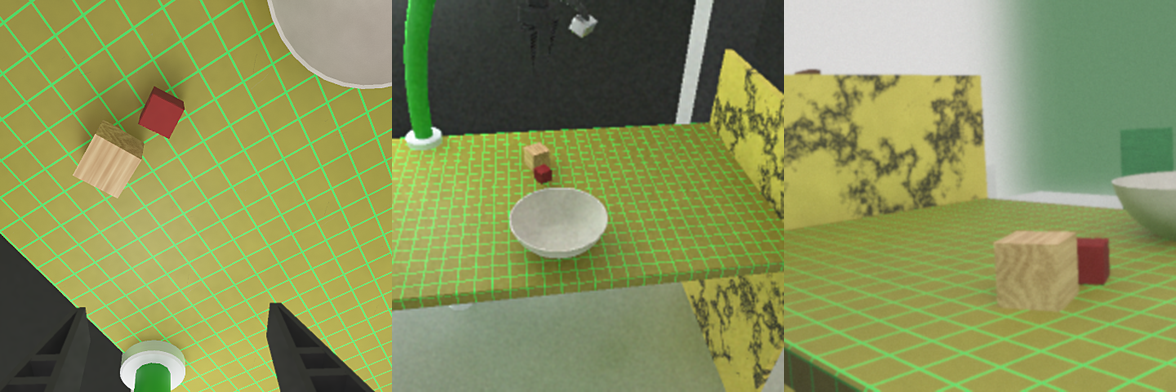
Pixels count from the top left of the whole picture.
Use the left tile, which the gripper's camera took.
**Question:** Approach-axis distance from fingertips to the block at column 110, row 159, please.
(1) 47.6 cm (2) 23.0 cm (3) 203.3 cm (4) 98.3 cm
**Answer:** 2

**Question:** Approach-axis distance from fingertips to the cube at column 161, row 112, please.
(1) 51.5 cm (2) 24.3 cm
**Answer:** 2

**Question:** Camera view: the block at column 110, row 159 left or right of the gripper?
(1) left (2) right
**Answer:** 1

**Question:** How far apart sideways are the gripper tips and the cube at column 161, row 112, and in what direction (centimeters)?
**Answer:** Left: 1.2 cm.

